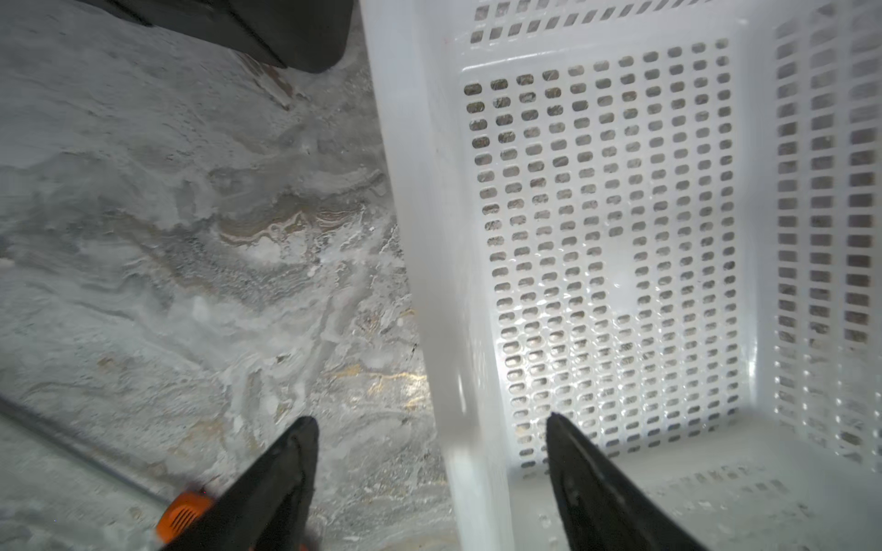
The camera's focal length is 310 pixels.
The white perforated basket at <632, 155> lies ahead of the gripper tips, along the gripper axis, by 5.5 inches.
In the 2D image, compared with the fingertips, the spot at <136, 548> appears lower.
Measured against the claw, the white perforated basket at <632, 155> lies right.
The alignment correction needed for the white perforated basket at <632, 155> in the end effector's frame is 5.0 inches to the right and 2.2 inches up.
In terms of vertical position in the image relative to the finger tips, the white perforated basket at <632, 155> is further up.
